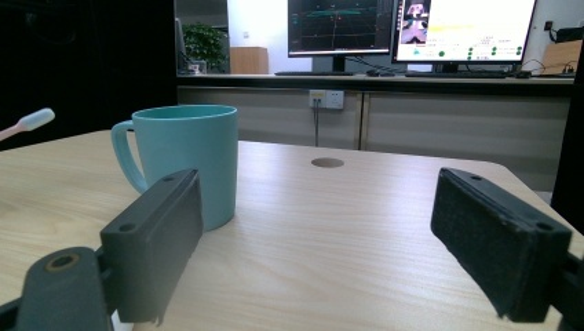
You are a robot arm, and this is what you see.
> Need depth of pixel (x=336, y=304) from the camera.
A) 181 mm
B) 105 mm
A)
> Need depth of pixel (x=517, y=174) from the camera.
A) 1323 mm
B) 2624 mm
A)
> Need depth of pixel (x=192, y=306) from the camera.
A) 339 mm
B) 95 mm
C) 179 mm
C)
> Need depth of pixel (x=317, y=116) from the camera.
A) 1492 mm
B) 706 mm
A)
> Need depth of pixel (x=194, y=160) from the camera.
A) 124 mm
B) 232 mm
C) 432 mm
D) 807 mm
B)
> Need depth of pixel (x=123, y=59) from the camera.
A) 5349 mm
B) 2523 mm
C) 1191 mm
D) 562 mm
C)
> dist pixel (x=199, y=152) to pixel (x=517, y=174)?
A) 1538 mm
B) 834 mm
A)
